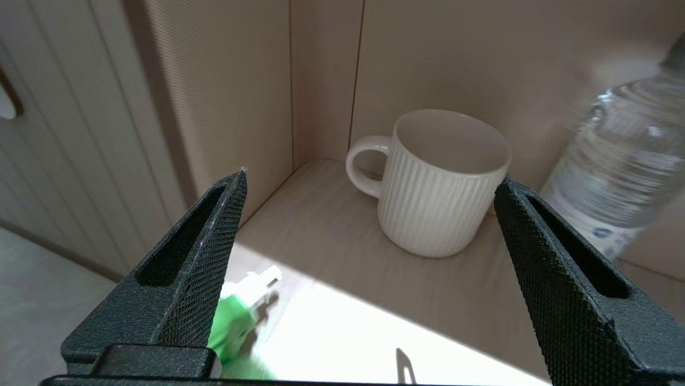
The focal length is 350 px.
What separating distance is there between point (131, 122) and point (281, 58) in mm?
387

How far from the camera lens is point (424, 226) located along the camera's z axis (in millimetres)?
286

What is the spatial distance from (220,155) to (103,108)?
441 mm

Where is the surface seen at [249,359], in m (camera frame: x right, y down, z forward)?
(-0.062, 0.105, 0.226)

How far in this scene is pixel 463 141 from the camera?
307 mm

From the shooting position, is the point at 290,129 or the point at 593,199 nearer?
the point at 593,199

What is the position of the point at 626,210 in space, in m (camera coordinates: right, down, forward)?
(0.201, 0.008, 0.244)

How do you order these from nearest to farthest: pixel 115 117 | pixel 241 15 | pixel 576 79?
pixel 241 15, pixel 576 79, pixel 115 117

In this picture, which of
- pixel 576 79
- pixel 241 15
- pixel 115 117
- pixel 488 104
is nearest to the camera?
pixel 241 15

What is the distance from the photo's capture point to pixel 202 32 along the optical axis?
21.3 cm

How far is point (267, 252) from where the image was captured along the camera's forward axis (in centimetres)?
28.8

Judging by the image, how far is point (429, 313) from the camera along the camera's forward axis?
26.4 cm

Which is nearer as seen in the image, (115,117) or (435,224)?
(435,224)

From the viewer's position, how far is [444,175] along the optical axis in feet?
0.839

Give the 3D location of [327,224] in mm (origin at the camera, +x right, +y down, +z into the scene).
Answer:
(-15, 23, 317)

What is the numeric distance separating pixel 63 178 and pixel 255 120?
0.738 metres

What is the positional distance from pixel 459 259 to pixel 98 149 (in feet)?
2.205

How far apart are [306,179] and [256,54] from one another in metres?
0.133

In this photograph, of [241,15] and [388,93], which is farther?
[388,93]

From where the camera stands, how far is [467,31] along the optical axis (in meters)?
0.288

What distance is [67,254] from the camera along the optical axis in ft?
3.443

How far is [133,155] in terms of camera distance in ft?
1.998

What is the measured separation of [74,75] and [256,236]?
18.68 inches
